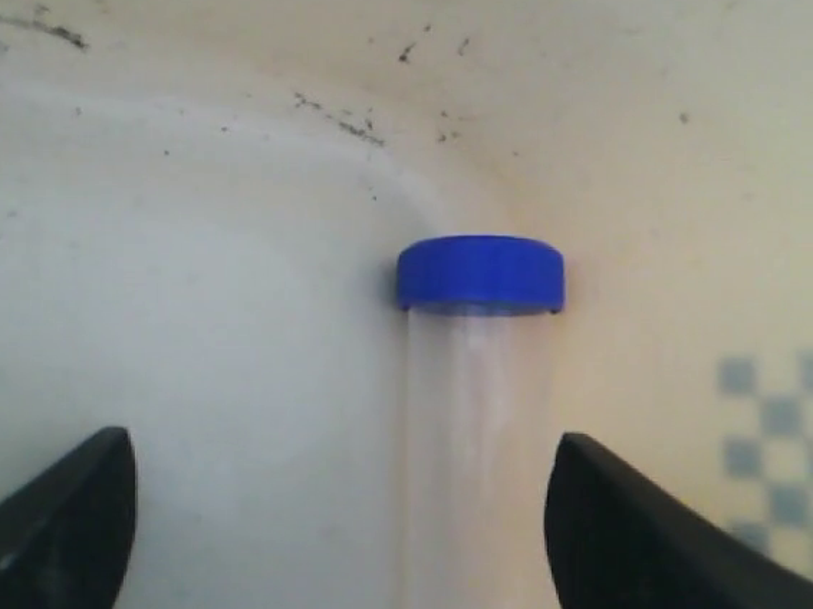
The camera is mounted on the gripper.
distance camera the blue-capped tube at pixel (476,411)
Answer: 5.8 inches
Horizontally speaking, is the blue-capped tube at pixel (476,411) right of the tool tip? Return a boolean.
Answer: true
